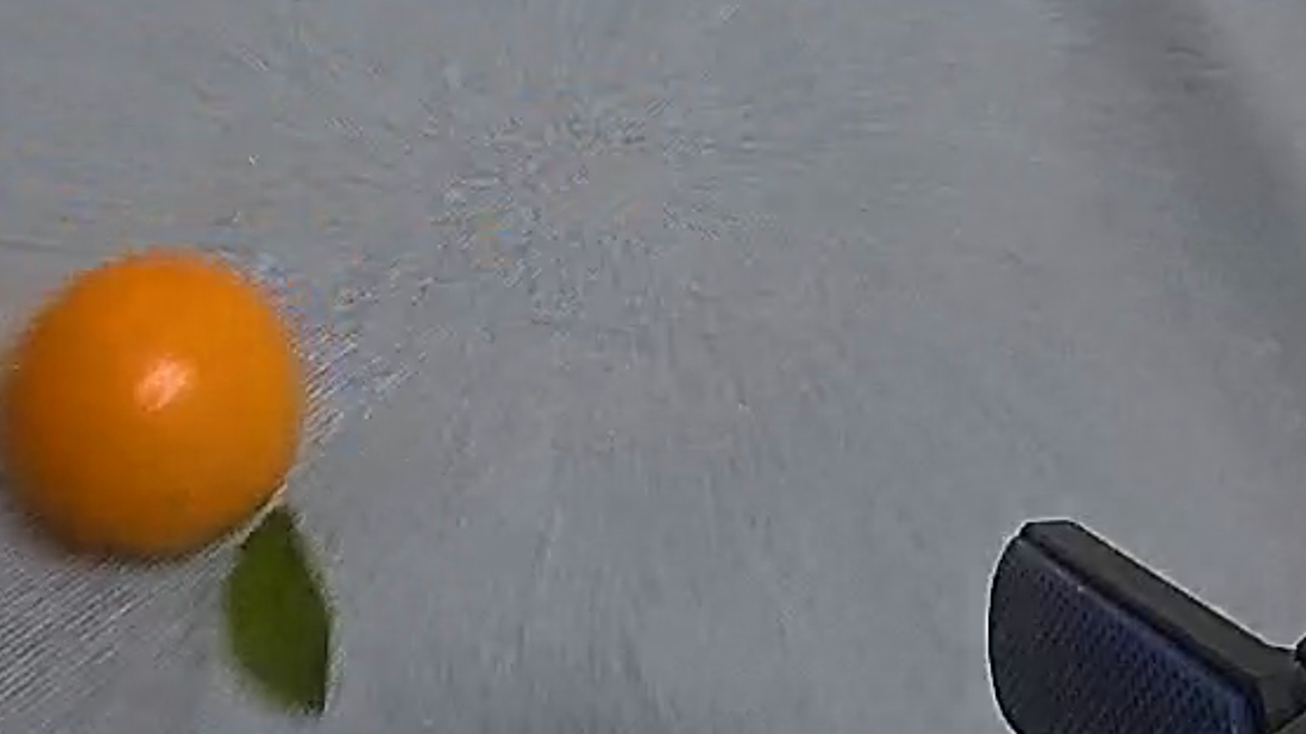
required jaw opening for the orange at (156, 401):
1.5 inches
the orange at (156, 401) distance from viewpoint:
8.4 inches
